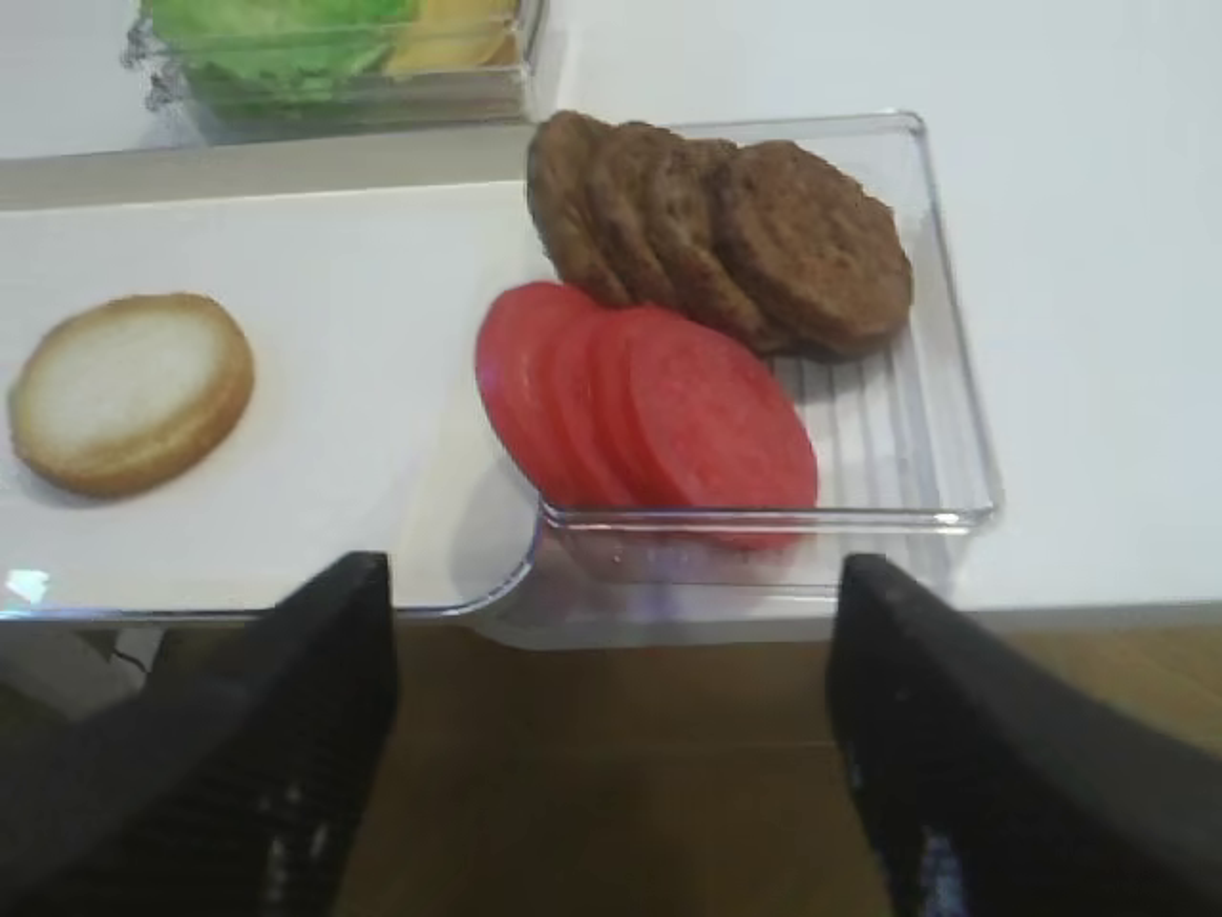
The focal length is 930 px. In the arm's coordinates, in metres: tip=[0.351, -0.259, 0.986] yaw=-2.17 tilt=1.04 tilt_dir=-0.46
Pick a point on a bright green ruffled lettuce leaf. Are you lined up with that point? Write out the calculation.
Bright green ruffled lettuce leaf: at (291, 52)
Spot straight below the gripper: (745, 889)
Gap right in the picture ≈ -0.189 m
Gap up in the picture ≈ 0.376 m
Picture right, in the arm's axes = (cos(yaw), sin(yaw)) = (cos(-2.17), sin(-2.17)) = (-0.564, -0.826)
Picture up, in the arm's axes = (-sin(yaw), cos(yaw)) = (0.826, -0.564)
Move = gap right · picture right + gap up · picture up = -0.189 · (-0.564, -0.826) + 0.376 · (0.826, -0.564) = (0.417, -0.056) m
New position = tip + move = (0.351, -0.259) + (0.417, -0.056) = (0.768, -0.315) m
Length of the move = √(0.417² + (-0.056)²) = 0.421 m
Lined up (within 0.02 m)? 0.421 ≥ 0.02, so no
